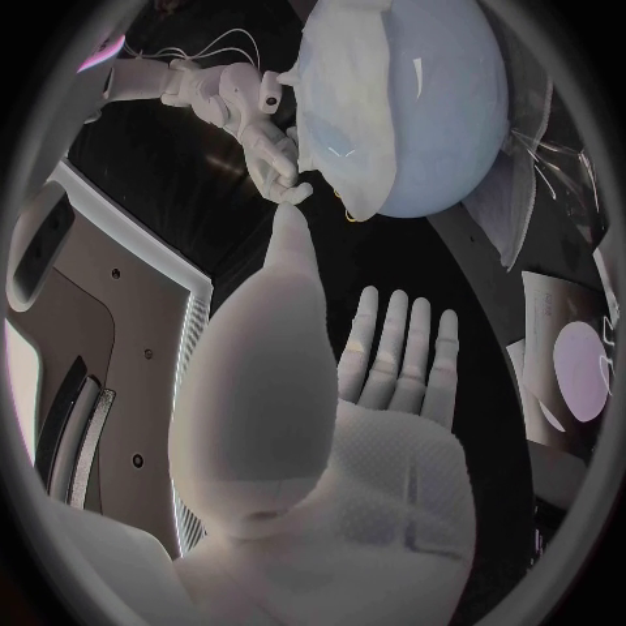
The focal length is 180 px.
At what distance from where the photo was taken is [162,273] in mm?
1023

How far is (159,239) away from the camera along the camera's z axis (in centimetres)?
102.7
